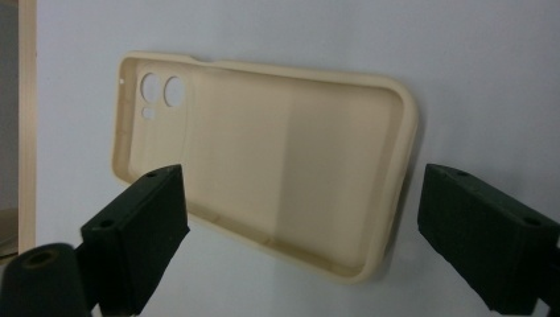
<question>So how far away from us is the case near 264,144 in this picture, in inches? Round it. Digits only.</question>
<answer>5</answer>
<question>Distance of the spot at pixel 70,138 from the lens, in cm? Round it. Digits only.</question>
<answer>22</answer>
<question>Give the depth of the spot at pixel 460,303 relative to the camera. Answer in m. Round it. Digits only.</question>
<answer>0.10</answer>
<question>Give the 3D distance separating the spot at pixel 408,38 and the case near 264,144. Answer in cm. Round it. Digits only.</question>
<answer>7</answer>
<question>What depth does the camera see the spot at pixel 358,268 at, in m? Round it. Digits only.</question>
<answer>0.12</answer>
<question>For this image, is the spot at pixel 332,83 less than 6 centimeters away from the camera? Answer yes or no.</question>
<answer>no</answer>
